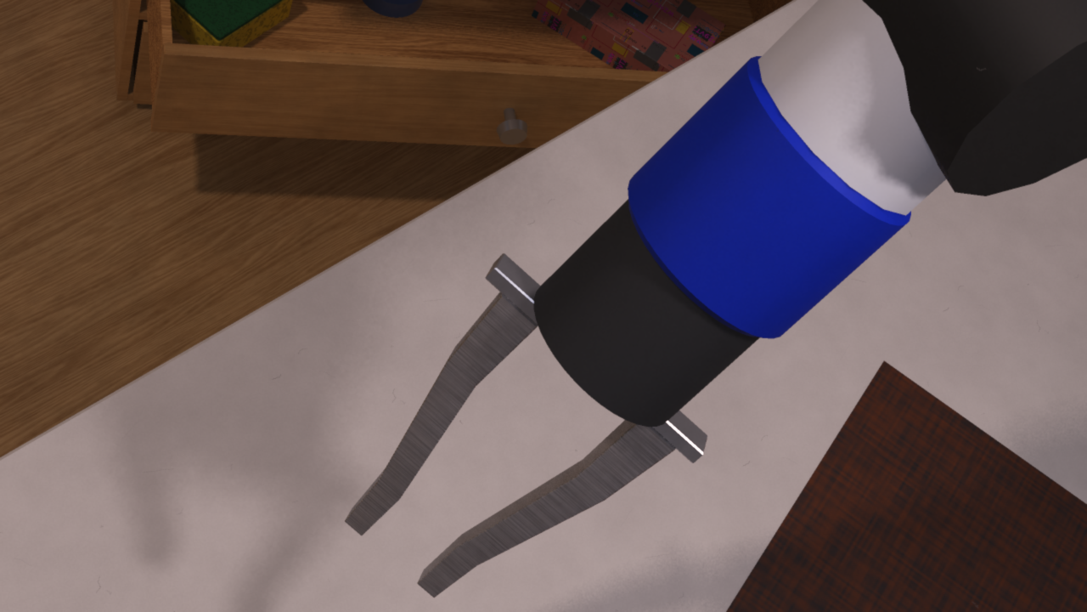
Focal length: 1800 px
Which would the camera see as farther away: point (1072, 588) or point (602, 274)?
point (1072, 588)
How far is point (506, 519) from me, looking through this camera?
roughly 659 mm
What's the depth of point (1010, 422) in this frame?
roughly 957 mm
